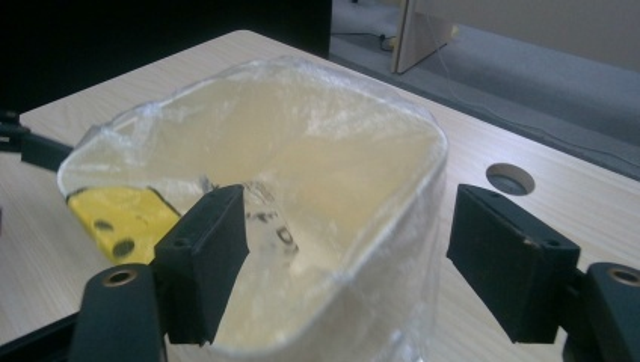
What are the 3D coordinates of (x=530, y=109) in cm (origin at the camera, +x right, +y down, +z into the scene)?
(100.3, -34.2, 154.9)

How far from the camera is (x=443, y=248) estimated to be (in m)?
0.294

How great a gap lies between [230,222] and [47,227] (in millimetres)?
335

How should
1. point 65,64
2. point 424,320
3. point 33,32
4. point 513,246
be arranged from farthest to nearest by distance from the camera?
point 65,64 > point 33,32 > point 424,320 > point 513,246

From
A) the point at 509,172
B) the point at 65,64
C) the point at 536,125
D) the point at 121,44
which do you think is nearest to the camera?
the point at 509,172

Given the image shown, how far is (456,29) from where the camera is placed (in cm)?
211.0

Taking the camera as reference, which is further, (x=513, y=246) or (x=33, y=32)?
(x=33, y=32)

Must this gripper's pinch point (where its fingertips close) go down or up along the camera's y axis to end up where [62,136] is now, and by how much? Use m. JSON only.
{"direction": "up", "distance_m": 0.063}

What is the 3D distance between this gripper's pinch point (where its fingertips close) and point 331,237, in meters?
0.165

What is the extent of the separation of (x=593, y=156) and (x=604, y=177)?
1.265 m

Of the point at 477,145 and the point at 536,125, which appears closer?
the point at 477,145

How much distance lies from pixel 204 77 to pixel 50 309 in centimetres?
36.6

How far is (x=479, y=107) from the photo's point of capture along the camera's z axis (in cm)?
155.6

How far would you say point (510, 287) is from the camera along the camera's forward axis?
7.4 centimetres

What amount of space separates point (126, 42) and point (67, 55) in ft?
0.497

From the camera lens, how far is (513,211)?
8.1cm

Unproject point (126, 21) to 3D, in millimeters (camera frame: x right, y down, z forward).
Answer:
(-542, -447, 912)

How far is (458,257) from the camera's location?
97 mm

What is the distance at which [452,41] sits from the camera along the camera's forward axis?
80.47 inches

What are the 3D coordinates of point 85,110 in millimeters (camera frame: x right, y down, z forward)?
(-324, -97, 450)

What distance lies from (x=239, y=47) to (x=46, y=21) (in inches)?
22.73

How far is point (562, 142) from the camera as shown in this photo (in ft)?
4.521

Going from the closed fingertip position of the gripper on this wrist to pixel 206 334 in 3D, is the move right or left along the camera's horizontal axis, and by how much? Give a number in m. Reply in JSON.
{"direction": "left", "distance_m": 0.033}

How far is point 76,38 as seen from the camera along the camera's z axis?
2.770ft

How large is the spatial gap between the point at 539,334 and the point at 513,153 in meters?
0.364

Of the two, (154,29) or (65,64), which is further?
(154,29)

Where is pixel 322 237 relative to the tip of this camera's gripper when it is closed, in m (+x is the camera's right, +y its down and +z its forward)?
(-0.007, 0.040, 0.160)
